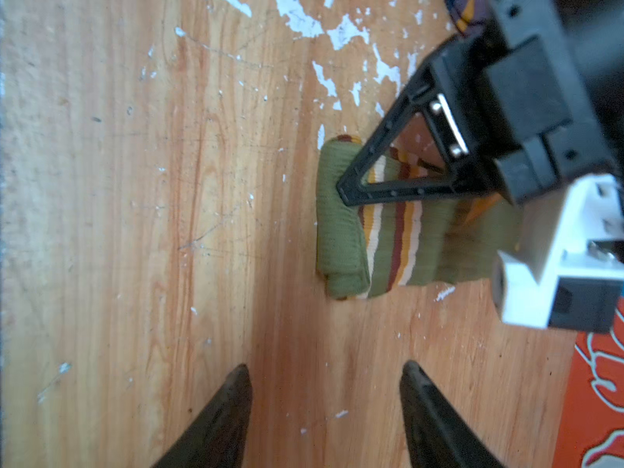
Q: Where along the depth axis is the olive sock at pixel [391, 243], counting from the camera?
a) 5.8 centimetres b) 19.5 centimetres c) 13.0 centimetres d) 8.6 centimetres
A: b
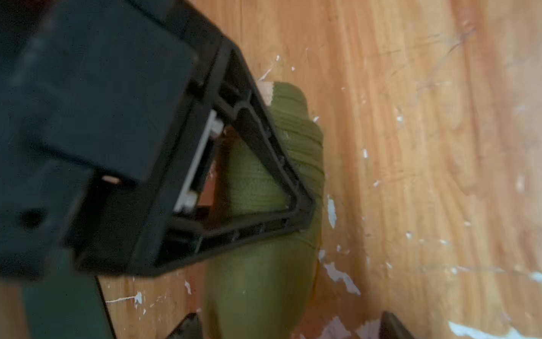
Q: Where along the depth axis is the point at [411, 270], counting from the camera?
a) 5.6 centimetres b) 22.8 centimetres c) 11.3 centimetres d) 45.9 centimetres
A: c
